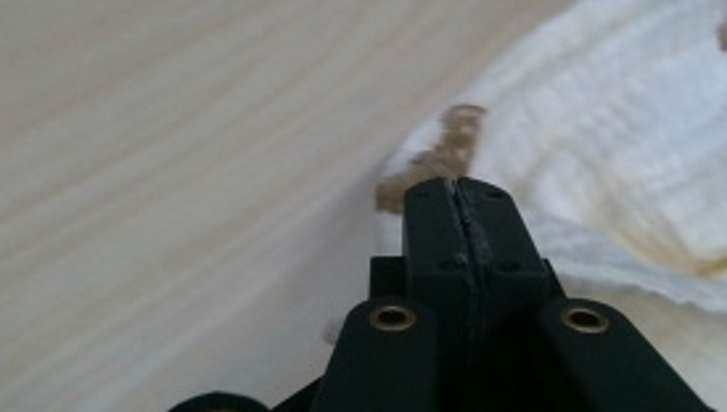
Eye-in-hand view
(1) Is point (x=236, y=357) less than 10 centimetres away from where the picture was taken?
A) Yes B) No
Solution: B) No
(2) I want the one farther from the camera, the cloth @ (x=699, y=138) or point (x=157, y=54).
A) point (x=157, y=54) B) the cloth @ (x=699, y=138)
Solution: A) point (x=157, y=54)
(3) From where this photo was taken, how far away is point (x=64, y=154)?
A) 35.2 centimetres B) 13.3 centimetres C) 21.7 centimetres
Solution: C) 21.7 centimetres
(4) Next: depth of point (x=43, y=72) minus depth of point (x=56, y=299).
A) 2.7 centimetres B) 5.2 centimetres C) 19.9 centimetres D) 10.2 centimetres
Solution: B) 5.2 centimetres
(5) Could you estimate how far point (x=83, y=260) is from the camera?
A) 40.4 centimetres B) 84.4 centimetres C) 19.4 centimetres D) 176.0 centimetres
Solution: C) 19.4 centimetres
